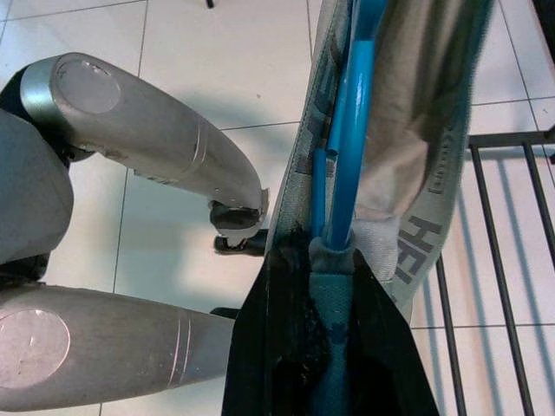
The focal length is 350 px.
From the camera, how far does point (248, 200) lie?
0.525m

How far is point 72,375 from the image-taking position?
248 millimetres

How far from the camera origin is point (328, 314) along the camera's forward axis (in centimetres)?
7.5

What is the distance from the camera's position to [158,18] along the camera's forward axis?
3.716ft

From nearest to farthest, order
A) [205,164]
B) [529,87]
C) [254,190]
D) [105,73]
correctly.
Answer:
1. [105,73]
2. [205,164]
3. [254,190]
4. [529,87]

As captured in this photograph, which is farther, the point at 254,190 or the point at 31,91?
the point at 254,190

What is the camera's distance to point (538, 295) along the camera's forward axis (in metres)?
0.753

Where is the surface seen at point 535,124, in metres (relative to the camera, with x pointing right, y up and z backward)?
(0.643, 0.202, -0.864)

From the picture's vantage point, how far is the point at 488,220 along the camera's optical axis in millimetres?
728

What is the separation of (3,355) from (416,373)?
0.890 ft

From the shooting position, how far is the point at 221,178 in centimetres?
42.7

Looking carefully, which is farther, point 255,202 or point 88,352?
point 255,202

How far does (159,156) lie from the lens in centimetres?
34.2

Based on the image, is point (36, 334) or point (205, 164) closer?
point (36, 334)

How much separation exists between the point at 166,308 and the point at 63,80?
8.60 inches

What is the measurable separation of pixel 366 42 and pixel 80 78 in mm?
297

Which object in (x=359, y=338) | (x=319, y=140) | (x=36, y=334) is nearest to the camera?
(x=359, y=338)

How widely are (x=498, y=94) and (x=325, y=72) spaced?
1.008 m

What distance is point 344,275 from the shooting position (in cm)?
8.0

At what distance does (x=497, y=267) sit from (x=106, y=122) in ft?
2.466

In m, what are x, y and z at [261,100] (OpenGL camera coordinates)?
(-0.047, 0.299, -0.993)

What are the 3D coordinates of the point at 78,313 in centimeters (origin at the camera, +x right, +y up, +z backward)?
(-14.9, -8.1, -25.9)

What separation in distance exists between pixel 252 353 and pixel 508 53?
1.153 m
